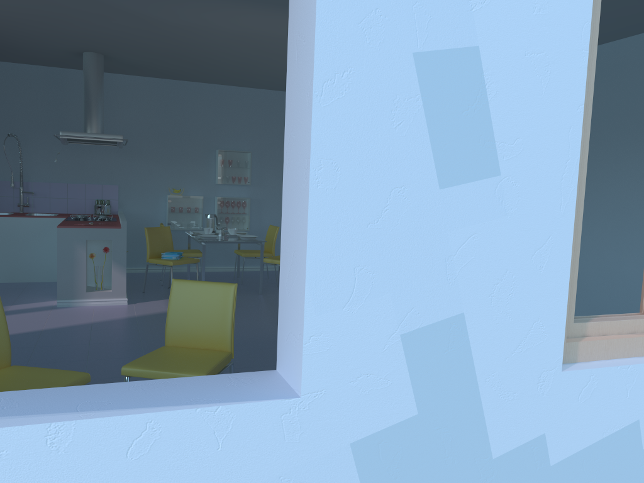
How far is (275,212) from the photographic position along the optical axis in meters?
7.83

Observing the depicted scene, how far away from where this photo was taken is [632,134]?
431cm

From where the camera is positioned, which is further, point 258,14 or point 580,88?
point 258,14

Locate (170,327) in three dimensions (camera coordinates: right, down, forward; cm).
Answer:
(-76, 43, 279)

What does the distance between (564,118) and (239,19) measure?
3.56 m

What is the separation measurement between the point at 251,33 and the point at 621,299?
3.70 metres

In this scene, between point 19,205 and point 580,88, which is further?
point 19,205

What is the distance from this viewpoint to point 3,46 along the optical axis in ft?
18.7

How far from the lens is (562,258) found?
58.9 inches

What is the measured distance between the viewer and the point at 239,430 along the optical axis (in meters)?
1.22

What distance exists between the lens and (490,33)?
1.34 meters

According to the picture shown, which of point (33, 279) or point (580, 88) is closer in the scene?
point (580, 88)

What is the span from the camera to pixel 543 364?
1511 mm

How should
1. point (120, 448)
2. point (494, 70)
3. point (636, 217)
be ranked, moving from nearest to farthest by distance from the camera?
point (120, 448), point (494, 70), point (636, 217)

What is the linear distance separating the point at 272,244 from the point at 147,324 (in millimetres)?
2460

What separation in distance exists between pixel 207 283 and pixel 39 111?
5087mm

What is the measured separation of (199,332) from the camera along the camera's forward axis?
2.78 meters

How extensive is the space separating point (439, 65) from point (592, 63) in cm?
56

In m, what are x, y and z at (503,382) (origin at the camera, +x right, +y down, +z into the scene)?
(0.48, 0.37, 1.47)

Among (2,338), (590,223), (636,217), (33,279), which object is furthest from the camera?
(33,279)

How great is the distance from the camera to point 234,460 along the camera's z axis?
1225 mm

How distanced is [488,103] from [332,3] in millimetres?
455

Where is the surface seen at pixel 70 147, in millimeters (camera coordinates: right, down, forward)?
(-3076, -1151, 6829)
